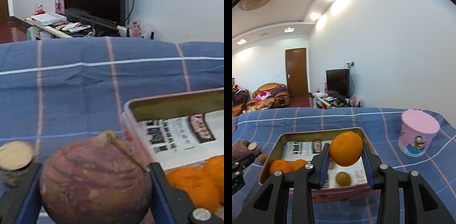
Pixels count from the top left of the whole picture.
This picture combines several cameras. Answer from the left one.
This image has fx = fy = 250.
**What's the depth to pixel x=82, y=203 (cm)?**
From where the picture was taken, pixel x=82, y=203 is about 9 cm away.

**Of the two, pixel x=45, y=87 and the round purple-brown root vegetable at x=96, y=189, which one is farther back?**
Measured from the camera, the farther of pixel x=45, y=87 and the round purple-brown root vegetable at x=96, y=189 is pixel x=45, y=87.

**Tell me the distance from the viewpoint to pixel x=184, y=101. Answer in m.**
The range from the camera to pixel x=184, y=101 is 0.24 m.

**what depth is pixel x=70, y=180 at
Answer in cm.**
From the viewpoint of this photo, pixel x=70, y=180 is 9 cm away.

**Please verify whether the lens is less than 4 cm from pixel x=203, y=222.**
no

